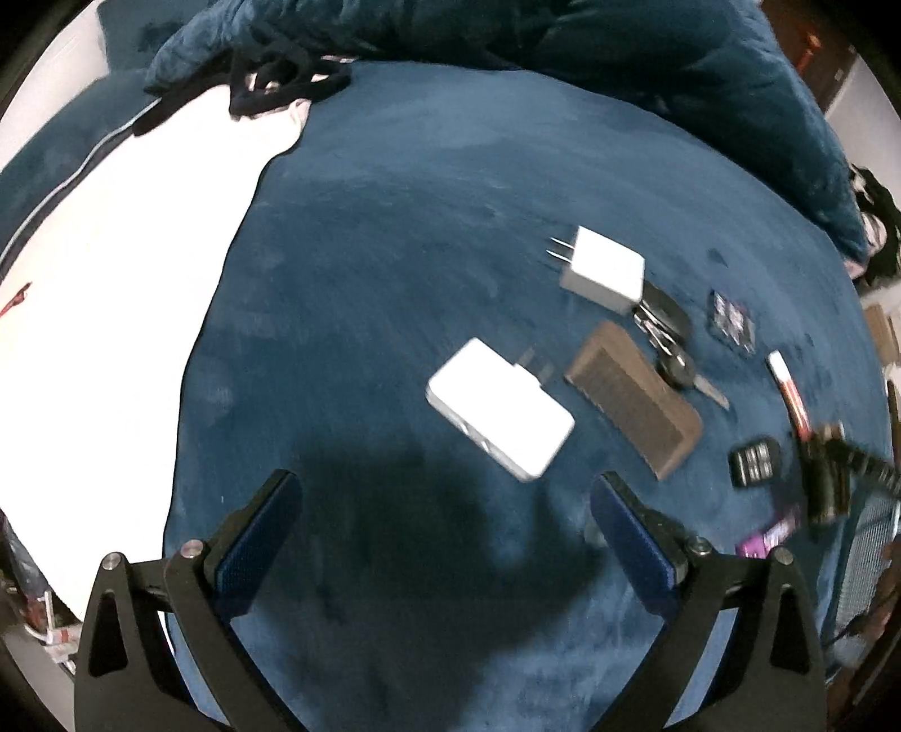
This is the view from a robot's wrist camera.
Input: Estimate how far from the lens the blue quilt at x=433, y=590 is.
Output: Its depth is about 5.4 inches.
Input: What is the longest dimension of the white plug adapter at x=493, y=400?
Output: Roughly 2.7 inches at its longest.
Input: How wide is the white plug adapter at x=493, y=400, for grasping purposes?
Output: Looks like 1.7 inches.
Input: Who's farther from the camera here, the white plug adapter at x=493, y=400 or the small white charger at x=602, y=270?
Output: Looks like the small white charger.
